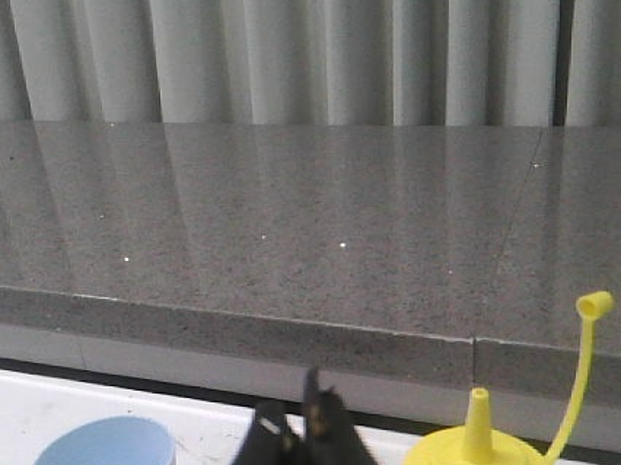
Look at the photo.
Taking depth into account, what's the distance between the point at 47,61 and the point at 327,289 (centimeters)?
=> around 94.9 cm
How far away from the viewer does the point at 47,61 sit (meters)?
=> around 1.326 m
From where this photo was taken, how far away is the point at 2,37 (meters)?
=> around 1.371 m
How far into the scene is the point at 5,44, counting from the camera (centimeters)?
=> around 137.7 cm
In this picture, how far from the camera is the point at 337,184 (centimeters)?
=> around 87.2 cm
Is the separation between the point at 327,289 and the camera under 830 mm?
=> yes
